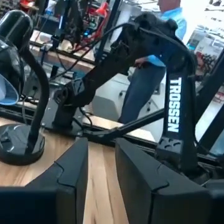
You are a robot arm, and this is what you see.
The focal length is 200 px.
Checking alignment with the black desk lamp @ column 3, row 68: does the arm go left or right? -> left
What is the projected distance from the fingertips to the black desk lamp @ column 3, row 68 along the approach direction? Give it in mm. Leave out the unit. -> 196
